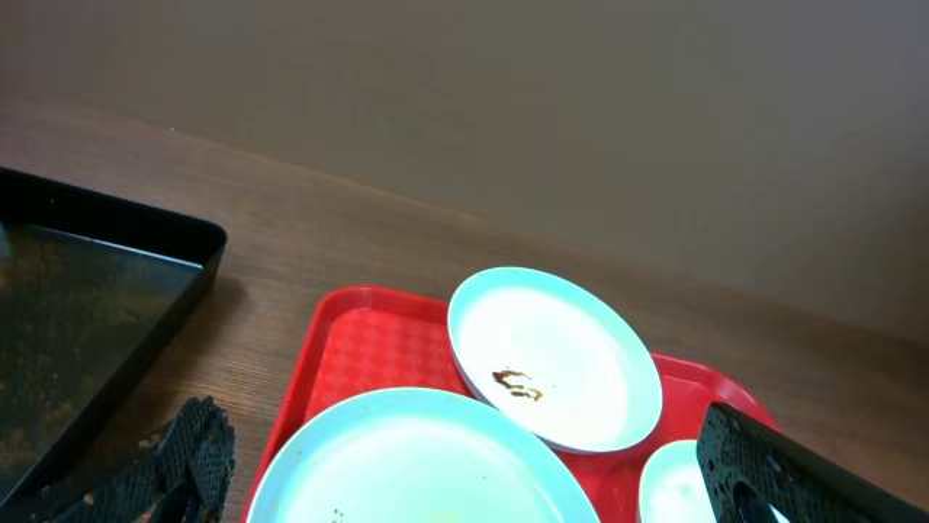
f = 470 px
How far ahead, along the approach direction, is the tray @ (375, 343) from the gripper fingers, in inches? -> 8.8 in
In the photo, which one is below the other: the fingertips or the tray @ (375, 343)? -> the fingertips
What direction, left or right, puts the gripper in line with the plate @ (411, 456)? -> left
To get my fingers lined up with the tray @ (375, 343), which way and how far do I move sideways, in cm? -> left 7.0 cm
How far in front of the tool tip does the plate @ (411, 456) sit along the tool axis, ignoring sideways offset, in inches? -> 5.0 in
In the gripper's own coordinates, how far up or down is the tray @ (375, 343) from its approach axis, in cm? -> down 14.0 cm
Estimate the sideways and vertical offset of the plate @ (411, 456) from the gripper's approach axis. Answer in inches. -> left 1.3 in, then down 6.0 in
